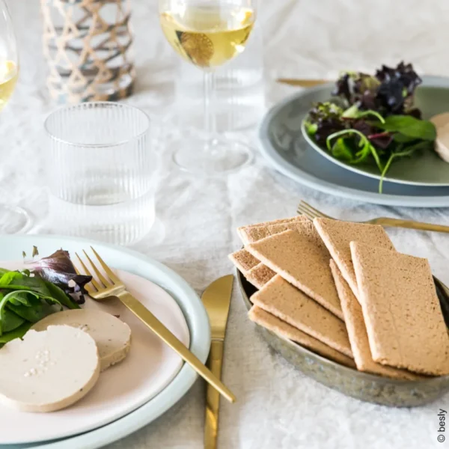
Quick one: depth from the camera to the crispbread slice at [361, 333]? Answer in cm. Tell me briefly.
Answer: Estimated at 73.0 cm.
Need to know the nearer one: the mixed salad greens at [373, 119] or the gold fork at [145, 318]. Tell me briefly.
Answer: The closer one is the gold fork.
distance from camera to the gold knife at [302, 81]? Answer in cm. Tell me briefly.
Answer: 128.8 cm or so.
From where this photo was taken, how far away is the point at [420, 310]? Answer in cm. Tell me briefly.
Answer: That's 75.0 cm.
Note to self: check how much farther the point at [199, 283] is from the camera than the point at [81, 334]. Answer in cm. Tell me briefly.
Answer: It's 14.1 cm deeper.
